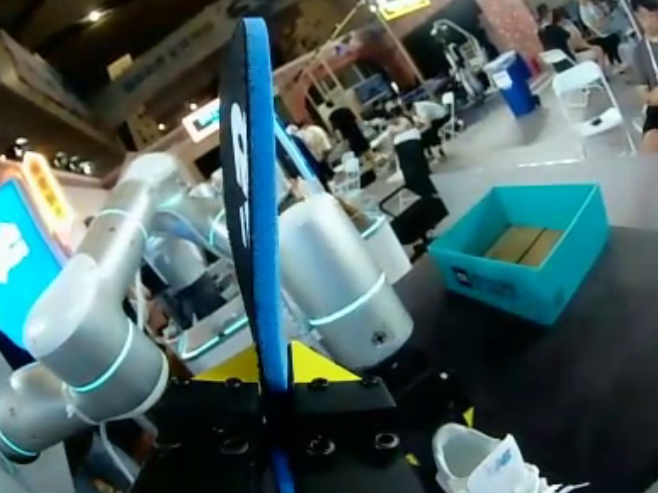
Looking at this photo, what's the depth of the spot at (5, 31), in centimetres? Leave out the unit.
287.4
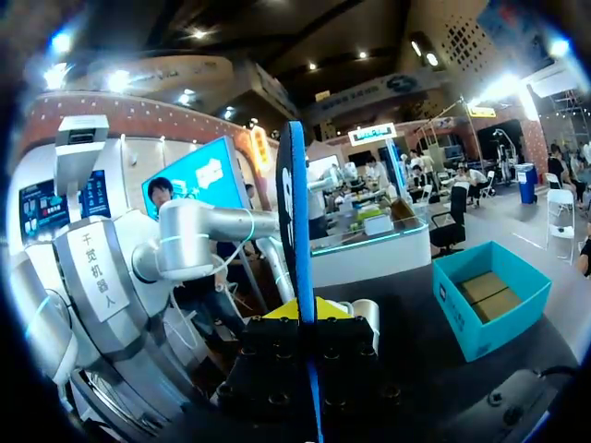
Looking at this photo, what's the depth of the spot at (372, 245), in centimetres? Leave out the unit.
131.8
